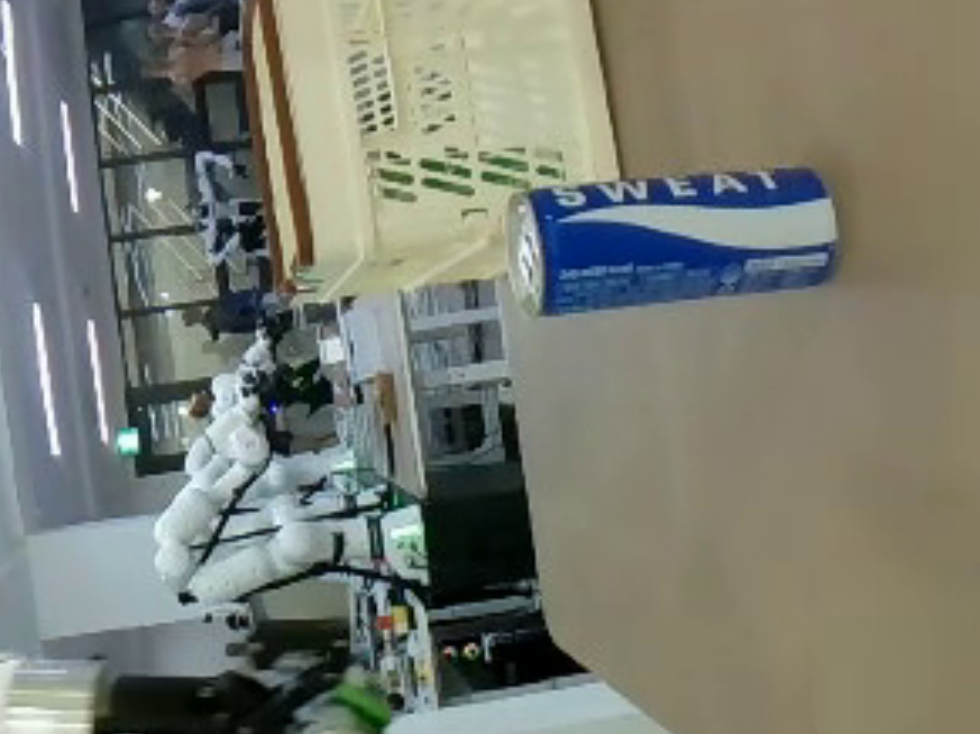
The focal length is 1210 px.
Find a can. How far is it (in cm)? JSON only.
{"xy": [634, 240], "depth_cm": 45.7}
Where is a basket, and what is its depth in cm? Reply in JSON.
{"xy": [432, 55], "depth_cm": 69.2}
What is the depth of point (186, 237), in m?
5.985
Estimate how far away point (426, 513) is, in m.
3.293
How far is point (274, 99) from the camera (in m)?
0.691
